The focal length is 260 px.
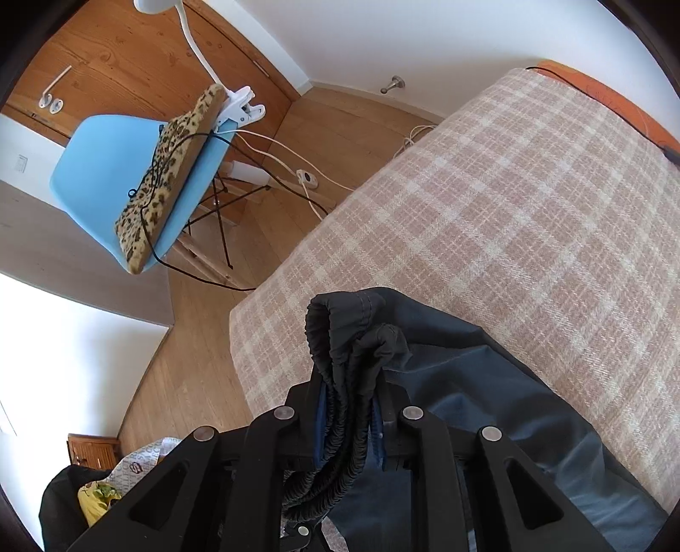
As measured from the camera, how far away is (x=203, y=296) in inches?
37.86

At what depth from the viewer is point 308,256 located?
0.26 metres

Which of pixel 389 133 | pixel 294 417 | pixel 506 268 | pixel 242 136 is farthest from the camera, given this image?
pixel 242 136

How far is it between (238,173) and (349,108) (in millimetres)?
628

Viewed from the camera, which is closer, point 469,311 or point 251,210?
point 469,311

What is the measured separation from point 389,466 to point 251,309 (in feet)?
0.82

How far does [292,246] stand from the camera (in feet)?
2.51

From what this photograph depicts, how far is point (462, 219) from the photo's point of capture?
0.19 m

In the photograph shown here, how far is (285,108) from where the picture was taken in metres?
1.05

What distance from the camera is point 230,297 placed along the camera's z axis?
866mm

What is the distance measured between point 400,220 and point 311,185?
0.58m

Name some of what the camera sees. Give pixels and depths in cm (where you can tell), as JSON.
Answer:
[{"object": "small metal doorstop", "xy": [392, 83], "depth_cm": 60.3}, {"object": "leopard-print cushion", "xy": [169, 169], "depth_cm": 31.0}, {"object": "light blue chair", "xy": [101, 169]}, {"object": "beige-and-cream checked blanket", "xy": [531, 221], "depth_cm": 15.6}, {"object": "white clip lamp", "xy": [242, 106], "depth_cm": 35.5}, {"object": "wooden door", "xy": [127, 55]}]

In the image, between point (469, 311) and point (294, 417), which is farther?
point (469, 311)

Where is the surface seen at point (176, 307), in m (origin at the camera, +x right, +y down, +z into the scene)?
(-0.799, 0.062, 1.067)

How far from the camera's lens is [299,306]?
0.24 meters

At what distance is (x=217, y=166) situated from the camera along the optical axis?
0.38 metres

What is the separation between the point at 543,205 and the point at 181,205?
0.49m

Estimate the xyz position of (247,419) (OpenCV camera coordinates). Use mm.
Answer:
(-293, 383, 697)
